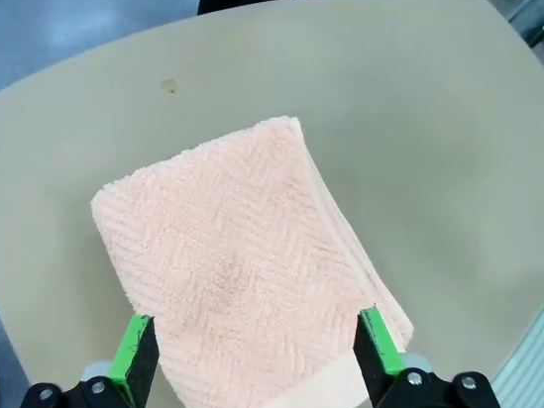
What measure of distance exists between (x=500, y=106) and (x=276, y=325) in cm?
58.4

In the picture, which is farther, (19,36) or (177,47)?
(19,36)

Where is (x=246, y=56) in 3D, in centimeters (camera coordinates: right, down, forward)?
(-3.1, -18.4, 42.3)

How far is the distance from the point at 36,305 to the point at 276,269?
219 mm

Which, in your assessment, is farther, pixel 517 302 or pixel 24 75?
pixel 24 75

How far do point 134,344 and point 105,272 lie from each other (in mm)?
200

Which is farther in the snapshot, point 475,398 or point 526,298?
point 526,298

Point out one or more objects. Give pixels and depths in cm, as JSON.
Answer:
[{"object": "towel", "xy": [244, 286], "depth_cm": 26.6}]

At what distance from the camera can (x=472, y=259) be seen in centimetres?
40.8

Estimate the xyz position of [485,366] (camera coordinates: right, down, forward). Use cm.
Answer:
(26.7, 19.8, 35.9)

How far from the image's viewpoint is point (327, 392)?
24.8cm

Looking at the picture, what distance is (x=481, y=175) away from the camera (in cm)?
46.7

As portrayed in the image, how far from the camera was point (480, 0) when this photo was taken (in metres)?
0.745

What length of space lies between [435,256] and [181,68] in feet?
1.216

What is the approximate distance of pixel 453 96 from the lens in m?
0.516

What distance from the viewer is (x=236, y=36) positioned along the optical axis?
0.433 m

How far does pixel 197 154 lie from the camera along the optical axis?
28.7cm

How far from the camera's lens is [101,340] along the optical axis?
271 millimetres
